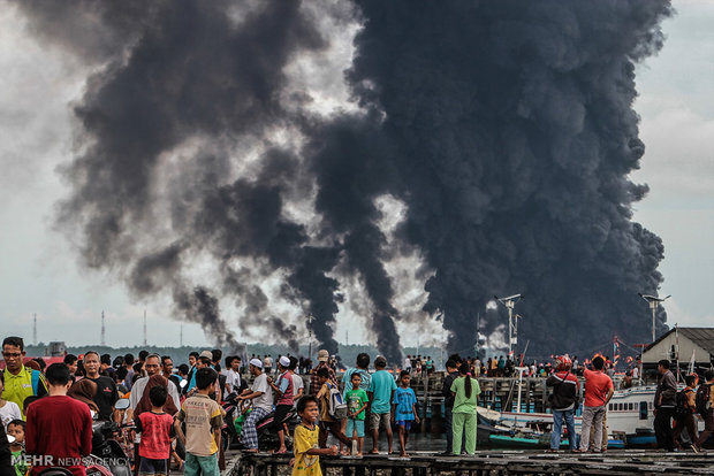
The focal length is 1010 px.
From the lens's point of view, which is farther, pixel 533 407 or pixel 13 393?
pixel 533 407

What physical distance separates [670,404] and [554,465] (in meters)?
6.04

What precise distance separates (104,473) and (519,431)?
37582 millimetres

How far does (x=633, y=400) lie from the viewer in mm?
41219

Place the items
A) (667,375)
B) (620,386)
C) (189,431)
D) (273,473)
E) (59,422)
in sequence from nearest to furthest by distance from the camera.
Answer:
(59,422)
(189,431)
(273,473)
(667,375)
(620,386)

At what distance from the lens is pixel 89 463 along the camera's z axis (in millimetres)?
12070

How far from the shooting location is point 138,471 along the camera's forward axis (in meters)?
14.9

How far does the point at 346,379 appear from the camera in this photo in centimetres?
2192

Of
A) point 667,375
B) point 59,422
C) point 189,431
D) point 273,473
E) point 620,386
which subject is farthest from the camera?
point 620,386

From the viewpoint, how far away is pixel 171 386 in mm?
16250

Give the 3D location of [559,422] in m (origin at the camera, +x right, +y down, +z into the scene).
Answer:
(4.95, 4.53, 24.75)

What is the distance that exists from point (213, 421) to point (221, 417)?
7.1 inches

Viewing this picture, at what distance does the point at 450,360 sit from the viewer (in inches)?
885

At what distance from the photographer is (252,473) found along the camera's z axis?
2086 cm

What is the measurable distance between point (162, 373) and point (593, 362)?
9.64m

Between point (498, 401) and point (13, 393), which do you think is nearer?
point (13, 393)

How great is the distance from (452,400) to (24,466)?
12670mm

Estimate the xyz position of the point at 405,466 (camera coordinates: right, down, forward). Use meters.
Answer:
(1.02, 4.78, 21.12)

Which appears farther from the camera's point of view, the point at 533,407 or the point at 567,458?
the point at 533,407

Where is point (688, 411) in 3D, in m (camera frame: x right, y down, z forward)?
(8.24, 4.31, 25.14)

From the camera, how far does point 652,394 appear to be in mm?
40750

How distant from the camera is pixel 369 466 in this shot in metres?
21.2

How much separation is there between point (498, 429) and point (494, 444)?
0.97 meters
